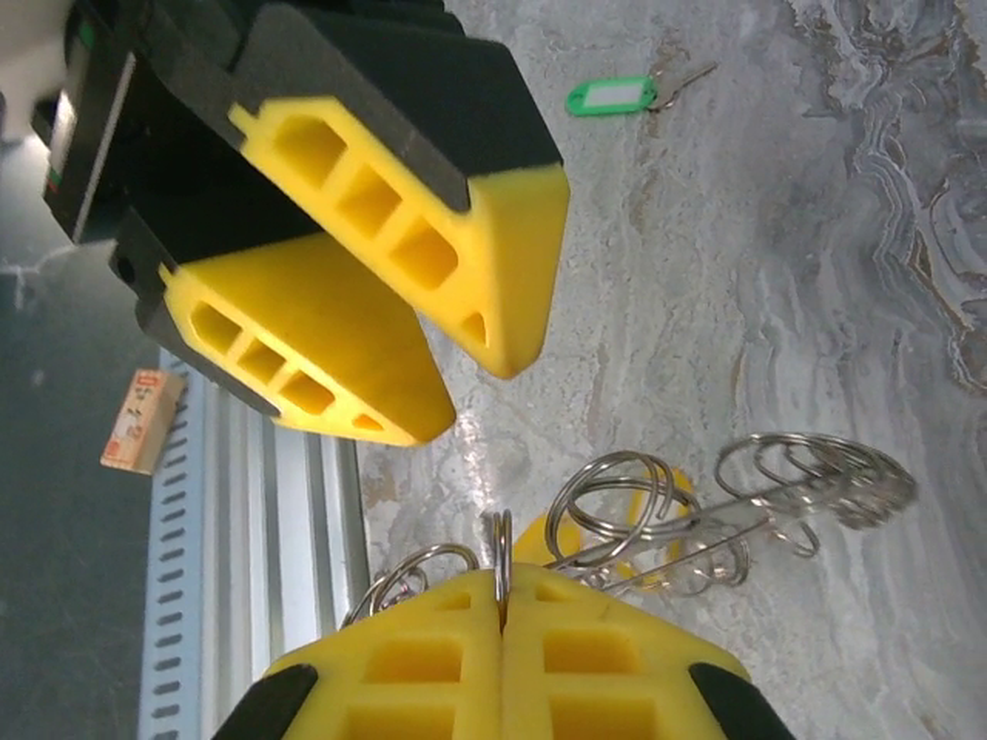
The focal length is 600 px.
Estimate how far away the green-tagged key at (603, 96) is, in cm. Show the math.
True span: about 4.9 cm
Endpoints: (567, 100), (658, 92)
Span in pixels = sqrt((658 - 567)^2 + (100 - 92)^2) = 91 px
Distance from the camera = focal length * true span / span in pixels = 600 * 4.9 / 91 = 32.3 cm
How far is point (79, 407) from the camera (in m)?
0.404
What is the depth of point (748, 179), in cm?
27.1
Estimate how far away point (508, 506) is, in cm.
26.2
